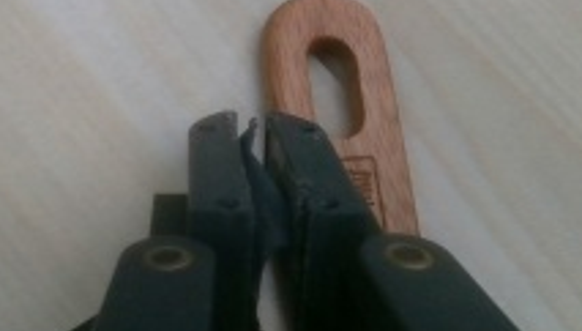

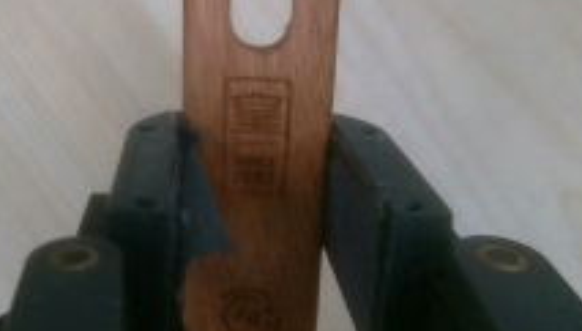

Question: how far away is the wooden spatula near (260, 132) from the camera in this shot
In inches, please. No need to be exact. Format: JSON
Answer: {"value_in": 4}

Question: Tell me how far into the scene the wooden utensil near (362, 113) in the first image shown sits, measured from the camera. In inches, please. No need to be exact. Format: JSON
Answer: {"value_in": 5}

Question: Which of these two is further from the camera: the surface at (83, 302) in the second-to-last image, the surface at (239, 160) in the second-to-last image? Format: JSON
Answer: {"value": "surface at (83, 302) in the second-to-last image"}

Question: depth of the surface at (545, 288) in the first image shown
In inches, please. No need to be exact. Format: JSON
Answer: {"value_in": 5}

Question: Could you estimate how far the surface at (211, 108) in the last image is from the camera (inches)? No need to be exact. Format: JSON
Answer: {"value_in": 3}

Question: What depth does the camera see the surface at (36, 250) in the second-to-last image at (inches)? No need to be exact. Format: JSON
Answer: {"value_in": 4}

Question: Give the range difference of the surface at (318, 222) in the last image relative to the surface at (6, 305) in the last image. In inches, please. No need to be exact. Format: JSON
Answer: {"value_in": -3}

